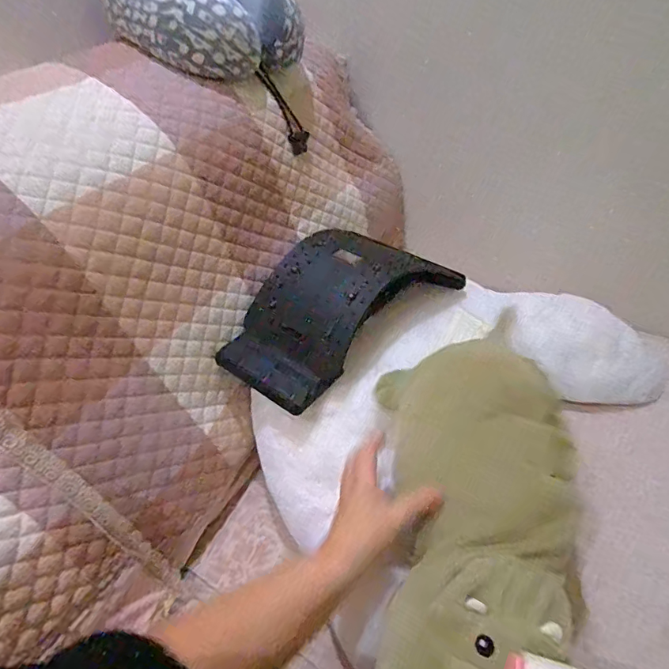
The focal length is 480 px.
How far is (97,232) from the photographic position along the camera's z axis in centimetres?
54.5

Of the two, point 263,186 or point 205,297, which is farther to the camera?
point 263,186

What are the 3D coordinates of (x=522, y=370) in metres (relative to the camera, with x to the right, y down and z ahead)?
(0.232, 0.044, 0.587)

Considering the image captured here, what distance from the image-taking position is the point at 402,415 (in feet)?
1.934

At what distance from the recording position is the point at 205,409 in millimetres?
677

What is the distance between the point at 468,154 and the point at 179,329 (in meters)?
0.973

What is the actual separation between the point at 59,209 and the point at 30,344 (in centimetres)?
14.9

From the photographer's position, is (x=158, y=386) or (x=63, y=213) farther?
(x=158, y=386)

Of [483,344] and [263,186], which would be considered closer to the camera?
[483,344]

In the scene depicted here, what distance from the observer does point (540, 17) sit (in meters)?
1.067

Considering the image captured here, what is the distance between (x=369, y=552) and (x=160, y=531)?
310 mm

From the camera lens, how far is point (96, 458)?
54.1 cm

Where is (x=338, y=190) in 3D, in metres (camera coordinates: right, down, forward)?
(0.007, -0.271, 0.892)

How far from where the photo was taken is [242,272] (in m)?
0.725

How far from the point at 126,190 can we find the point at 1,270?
167 mm

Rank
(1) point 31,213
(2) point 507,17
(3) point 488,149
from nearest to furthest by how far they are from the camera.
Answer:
(1) point 31,213 < (2) point 507,17 < (3) point 488,149

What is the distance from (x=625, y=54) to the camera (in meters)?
1.003

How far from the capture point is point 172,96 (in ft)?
2.170

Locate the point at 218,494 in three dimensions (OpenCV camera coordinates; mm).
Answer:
(-171, 237, 702)

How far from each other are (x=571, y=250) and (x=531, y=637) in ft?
3.235

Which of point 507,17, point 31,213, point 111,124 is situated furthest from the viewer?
point 507,17

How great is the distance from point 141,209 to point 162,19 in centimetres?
28.1

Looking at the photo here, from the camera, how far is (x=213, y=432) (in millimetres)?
683
